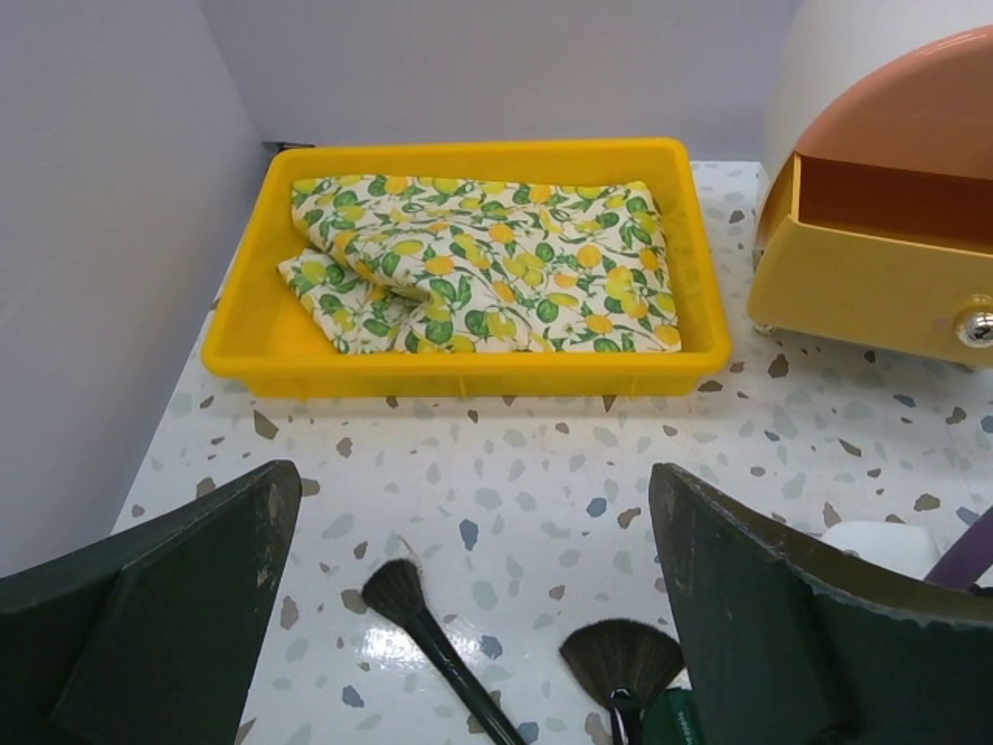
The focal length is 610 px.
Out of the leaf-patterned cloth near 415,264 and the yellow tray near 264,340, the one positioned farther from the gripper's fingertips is the yellow tray.
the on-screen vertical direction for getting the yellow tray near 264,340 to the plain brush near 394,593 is down
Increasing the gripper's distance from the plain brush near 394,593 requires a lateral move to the right.
